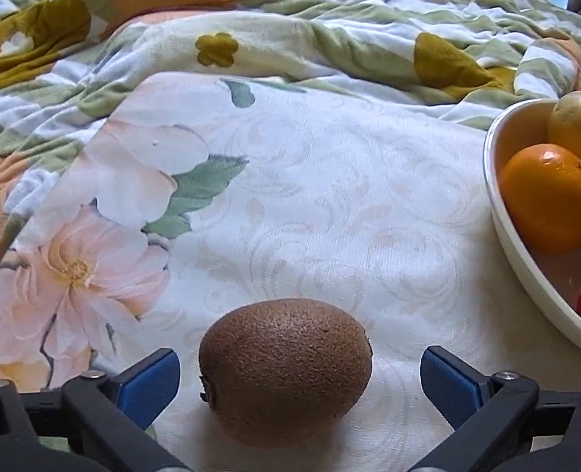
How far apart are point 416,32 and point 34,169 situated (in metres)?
0.587

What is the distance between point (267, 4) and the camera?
715 millimetres

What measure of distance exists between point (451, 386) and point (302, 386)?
0.159 ft

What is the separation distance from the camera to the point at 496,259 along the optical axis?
207 millimetres

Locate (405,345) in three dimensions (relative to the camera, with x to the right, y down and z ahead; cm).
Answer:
(4.9, 4.7, 17.9)

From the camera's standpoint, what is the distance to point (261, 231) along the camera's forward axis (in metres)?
0.215

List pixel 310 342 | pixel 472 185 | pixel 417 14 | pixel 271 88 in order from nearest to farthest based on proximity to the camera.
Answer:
pixel 310 342
pixel 472 185
pixel 271 88
pixel 417 14

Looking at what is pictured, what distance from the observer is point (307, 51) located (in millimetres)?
610

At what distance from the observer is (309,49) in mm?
610

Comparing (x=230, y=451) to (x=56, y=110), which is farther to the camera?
(x=56, y=110)

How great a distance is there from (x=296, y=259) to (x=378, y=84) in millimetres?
485

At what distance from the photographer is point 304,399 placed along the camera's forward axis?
0.137m

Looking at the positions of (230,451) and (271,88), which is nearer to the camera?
(230,451)

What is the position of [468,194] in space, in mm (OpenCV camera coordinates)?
(101, -24, 233)

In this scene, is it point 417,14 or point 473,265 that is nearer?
point 473,265

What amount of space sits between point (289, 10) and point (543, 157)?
0.650 metres

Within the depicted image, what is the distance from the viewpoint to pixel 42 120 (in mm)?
564

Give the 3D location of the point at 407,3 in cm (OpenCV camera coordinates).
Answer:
(24.6, -50.3, 81.6)

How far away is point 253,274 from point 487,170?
0.406 ft

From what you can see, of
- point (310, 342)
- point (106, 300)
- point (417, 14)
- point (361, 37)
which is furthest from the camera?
point (417, 14)

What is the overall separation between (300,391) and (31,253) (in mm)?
159

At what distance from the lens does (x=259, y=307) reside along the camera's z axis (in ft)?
0.493

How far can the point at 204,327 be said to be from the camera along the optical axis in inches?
7.19
